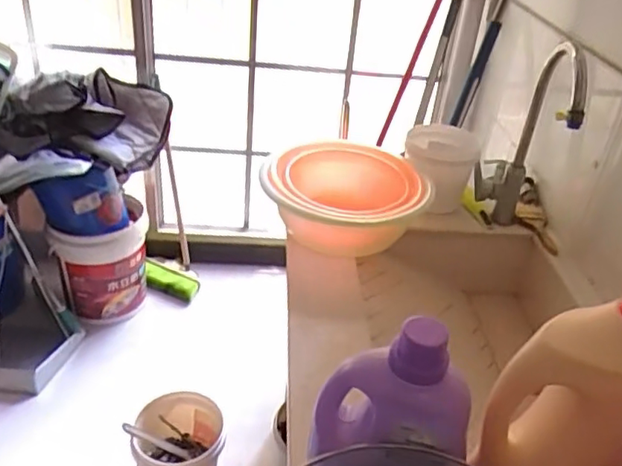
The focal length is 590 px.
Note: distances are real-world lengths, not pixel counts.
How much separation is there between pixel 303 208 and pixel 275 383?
1.153 metres

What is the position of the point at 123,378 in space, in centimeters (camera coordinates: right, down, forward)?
(-61.5, 47.8, 195.6)

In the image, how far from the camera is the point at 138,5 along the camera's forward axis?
5.978 ft

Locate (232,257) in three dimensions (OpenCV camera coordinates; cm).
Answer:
(-31.4, 9.8, 238.7)

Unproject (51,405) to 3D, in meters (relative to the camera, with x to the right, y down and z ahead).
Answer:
(-0.780, 0.520, 1.807)

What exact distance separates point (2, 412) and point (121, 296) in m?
0.466

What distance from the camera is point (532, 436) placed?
0.612 metres

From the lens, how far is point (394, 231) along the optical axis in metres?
1.040

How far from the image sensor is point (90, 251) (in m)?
1.874

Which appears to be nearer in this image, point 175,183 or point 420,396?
point 420,396

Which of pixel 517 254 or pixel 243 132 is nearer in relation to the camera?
pixel 517 254

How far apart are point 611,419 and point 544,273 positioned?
0.750 meters

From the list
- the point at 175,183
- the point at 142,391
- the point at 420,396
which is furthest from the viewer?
the point at 175,183

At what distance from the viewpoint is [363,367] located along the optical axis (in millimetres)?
598

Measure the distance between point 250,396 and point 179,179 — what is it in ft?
2.647

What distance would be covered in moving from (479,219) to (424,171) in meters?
0.193

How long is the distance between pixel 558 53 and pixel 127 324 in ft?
5.267

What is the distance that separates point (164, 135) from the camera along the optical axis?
1.909 m

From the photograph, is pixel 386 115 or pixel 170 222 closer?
pixel 170 222

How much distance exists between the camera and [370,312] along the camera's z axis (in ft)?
3.481

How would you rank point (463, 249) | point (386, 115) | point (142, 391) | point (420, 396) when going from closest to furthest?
point (420, 396), point (463, 249), point (142, 391), point (386, 115)

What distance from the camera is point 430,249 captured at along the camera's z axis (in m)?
1.248

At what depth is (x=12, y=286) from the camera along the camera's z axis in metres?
1.856
